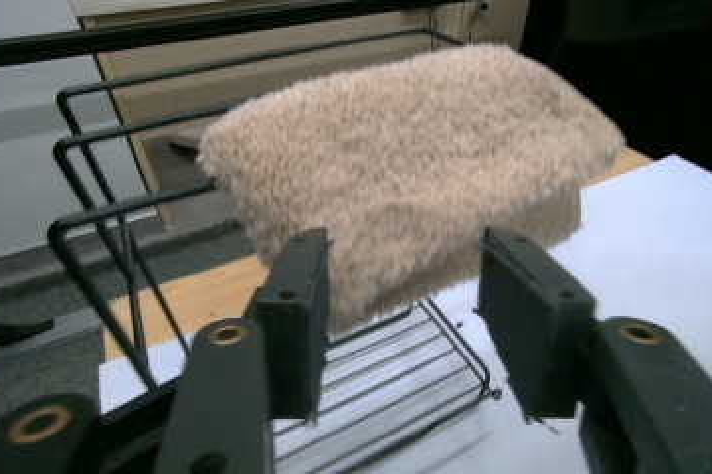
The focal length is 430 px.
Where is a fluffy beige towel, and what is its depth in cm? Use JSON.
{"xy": [434, 147], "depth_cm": 14.5}
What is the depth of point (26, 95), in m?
1.041
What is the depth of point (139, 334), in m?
0.180
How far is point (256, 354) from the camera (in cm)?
6.1
